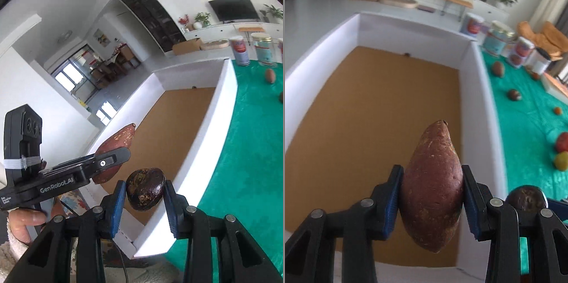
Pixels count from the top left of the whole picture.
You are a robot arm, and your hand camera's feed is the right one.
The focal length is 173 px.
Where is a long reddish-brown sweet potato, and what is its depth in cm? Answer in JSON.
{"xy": [432, 186], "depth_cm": 9.0}
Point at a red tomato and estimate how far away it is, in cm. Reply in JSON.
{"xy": [566, 142], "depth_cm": 34.7}
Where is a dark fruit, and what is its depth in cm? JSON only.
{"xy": [514, 94], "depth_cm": 43.4}
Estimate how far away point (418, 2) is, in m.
2.16
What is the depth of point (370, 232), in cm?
6.5
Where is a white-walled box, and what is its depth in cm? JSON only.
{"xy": [477, 97], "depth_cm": 28.4}
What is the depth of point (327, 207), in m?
0.18
